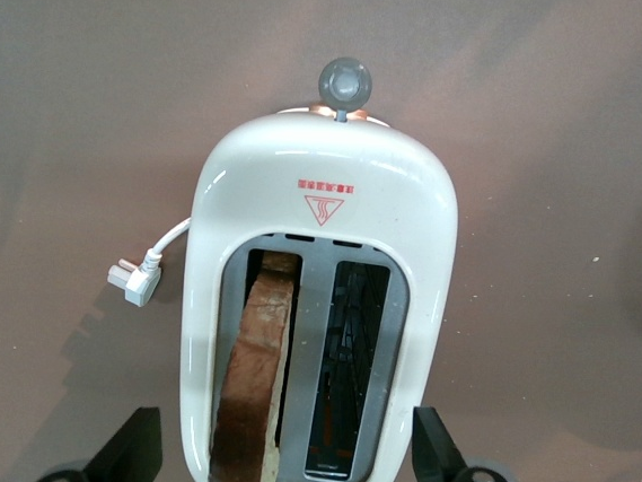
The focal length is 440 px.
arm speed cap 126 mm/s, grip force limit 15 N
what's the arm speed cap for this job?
126 mm/s
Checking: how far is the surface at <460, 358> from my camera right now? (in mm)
399
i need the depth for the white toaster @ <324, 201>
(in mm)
192
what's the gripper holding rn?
Nothing, the jaws are open
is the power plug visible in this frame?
Yes, the white plug is lying on the surface to the left.
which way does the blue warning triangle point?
The warning triangle is red, not blue, and it points down toward the slots.
